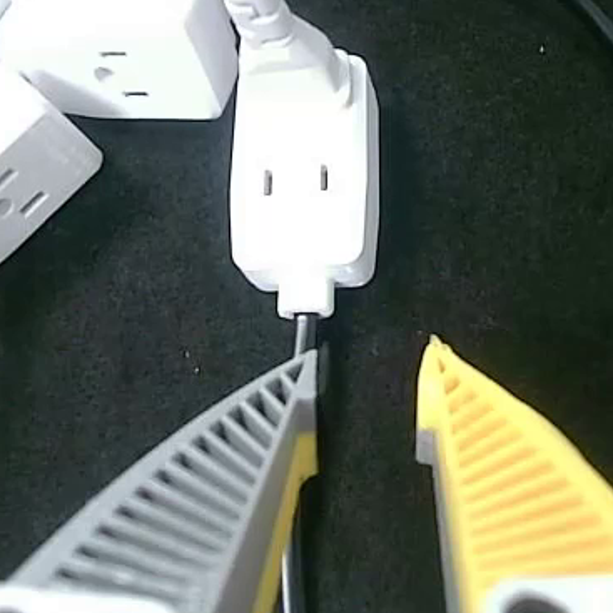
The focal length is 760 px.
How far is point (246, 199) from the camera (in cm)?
16.0
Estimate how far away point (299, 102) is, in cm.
16.0
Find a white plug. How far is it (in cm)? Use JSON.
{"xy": [306, 112], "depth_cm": 16.0}
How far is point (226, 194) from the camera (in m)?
0.184
